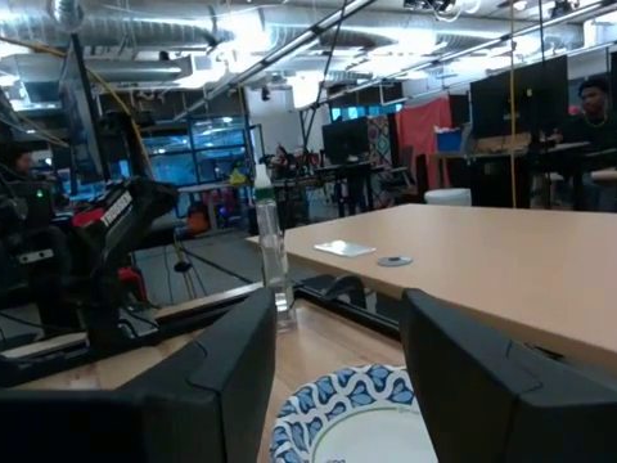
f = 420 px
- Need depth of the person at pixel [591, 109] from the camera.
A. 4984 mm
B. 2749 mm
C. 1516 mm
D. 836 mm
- B.
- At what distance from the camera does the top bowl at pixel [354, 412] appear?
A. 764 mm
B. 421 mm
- B.
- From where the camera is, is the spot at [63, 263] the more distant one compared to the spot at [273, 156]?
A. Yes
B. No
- B.
